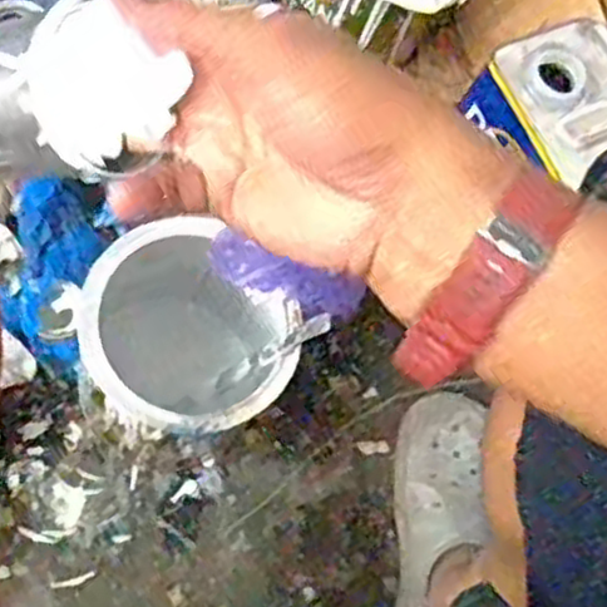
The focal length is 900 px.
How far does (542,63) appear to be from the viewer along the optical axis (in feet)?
2.437

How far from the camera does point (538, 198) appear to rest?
11.88 inches

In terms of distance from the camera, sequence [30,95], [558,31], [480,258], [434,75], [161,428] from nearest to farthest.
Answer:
[480,258] < [30,95] < [161,428] < [558,31] < [434,75]

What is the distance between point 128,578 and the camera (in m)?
0.779

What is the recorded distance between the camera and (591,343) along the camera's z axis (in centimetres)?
29.7

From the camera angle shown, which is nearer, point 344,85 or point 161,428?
point 344,85

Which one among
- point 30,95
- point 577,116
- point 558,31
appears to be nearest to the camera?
point 30,95

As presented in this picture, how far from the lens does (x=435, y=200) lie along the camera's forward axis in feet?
0.987

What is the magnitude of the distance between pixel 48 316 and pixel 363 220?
0.564m

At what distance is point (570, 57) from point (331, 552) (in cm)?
46.5

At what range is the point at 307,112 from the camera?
0.968ft

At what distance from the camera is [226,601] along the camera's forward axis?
0.791 metres

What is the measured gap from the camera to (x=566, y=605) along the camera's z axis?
0.463 metres

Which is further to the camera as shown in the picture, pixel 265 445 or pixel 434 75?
pixel 434 75

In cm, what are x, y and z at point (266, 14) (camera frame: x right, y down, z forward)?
(-1.4, -10.5, 32.6)

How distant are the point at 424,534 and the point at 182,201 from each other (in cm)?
53.1

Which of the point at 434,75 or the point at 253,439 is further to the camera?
the point at 434,75

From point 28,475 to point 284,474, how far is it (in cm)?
23.4

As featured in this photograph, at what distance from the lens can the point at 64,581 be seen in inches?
30.10

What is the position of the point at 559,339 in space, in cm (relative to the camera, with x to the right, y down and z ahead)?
(8.0, 1.1, 29.9)

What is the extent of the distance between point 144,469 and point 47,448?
92 millimetres

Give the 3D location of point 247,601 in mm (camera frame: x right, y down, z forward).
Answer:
(-50, 263, 794)

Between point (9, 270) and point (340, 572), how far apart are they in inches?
15.99
